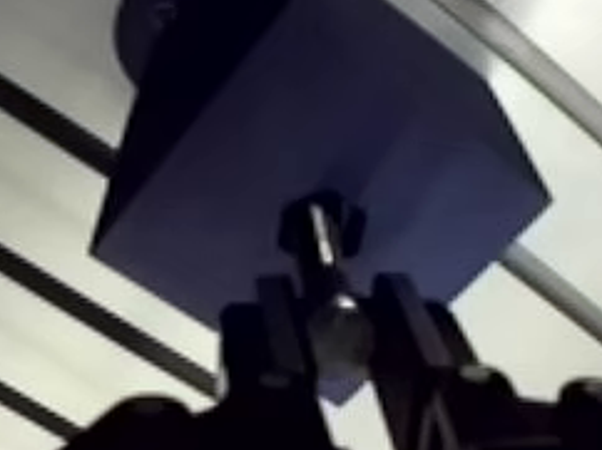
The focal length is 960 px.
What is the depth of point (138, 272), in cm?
21.3
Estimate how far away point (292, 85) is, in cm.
18.9
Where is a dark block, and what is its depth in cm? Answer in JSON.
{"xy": [307, 95], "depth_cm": 19.0}
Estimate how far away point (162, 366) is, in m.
0.321
